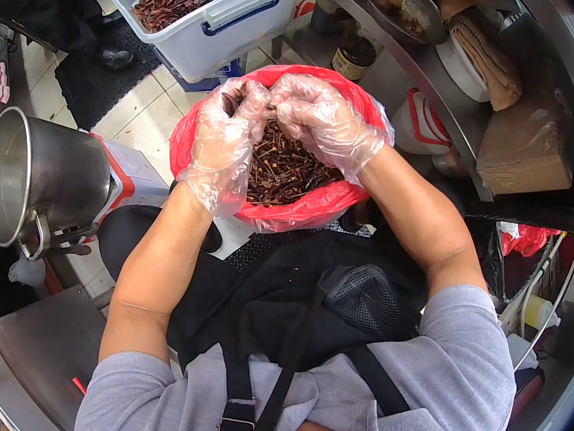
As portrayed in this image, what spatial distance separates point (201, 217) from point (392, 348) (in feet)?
0.894

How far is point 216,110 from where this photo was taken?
24.3 cm

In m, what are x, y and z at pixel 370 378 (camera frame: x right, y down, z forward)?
(0.086, 0.154, 0.189)

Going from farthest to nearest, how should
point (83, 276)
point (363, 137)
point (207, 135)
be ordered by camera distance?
point (83, 276) → point (363, 137) → point (207, 135)

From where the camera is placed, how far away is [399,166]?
28.4 centimetres

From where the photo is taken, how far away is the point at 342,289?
0.308 m

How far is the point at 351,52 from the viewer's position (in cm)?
52.3

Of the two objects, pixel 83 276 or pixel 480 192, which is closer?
pixel 480 192

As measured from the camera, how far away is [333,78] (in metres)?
0.316

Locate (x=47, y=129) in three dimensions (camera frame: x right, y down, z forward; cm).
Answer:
(-41.5, -15.5, 25.7)

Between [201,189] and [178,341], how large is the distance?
0.271 meters

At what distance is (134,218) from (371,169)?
369mm

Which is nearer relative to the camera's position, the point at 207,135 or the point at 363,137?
the point at 207,135

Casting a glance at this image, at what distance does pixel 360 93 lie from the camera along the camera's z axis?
0.328m

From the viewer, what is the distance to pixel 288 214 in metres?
0.366

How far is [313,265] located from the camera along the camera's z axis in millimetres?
463

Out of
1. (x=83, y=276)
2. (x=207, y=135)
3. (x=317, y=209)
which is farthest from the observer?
(x=83, y=276)

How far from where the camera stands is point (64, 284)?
0.745 metres

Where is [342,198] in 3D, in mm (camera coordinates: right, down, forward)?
(84, -25, 369)

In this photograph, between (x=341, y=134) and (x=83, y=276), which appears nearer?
(x=341, y=134)

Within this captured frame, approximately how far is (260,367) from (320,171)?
0.968ft

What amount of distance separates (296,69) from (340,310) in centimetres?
35.2

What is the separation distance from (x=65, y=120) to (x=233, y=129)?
1.137m
